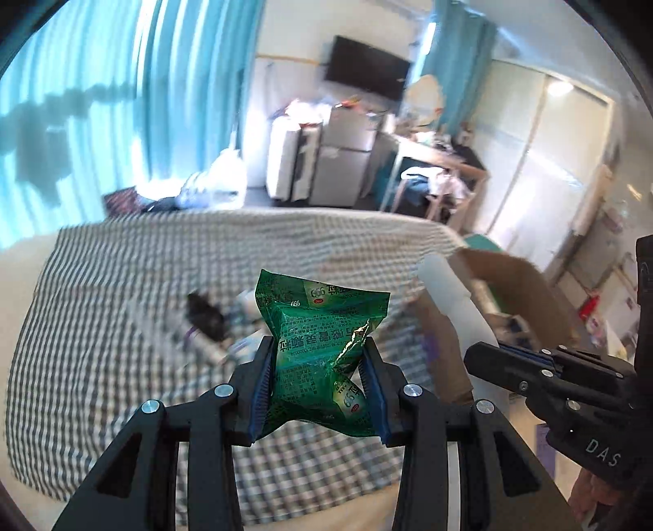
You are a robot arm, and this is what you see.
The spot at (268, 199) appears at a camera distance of 1.9 meters.
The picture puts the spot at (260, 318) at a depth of 0.4 meters.
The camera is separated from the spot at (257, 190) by 2.0 meters.
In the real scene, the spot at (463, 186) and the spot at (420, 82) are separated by 1.1 meters, point to point.
